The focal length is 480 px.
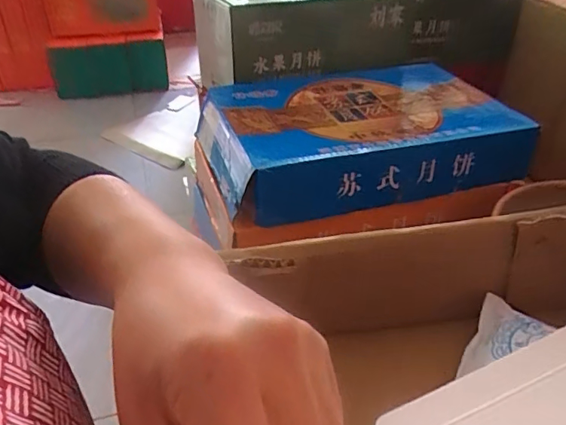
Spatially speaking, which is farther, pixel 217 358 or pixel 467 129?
pixel 467 129

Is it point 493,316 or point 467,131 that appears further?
point 467,131

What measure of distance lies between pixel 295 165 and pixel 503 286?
0.369 m

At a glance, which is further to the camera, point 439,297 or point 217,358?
point 439,297

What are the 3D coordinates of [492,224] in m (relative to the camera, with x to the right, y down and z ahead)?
(0.142, 0.008, 0.325)

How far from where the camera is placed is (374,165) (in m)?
0.709

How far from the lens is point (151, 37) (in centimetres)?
213.8

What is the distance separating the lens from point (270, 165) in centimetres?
64.4

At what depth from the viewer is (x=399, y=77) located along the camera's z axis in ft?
3.438

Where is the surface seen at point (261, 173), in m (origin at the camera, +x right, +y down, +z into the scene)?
(-0.029, -0.054, 0.673)

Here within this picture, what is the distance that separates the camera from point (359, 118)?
34.69 inches

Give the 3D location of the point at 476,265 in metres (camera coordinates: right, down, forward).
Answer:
(0.138, 0.038, 0.344)

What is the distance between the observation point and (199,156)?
893 mm

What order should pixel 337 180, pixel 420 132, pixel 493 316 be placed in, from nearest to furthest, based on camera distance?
1. pixel 493 316
2. pixel 337 180
3. pixel 420 132

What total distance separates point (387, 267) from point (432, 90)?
784 millimetres

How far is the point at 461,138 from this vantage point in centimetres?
76.2

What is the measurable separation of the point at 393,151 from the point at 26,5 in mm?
1968

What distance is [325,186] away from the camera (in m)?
0.707

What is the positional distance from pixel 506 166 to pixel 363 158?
0.852 feet

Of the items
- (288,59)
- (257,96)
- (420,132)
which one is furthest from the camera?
(288,59)

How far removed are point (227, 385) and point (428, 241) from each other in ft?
0.752

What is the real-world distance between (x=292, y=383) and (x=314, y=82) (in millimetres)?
898

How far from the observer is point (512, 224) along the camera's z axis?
1.065ft
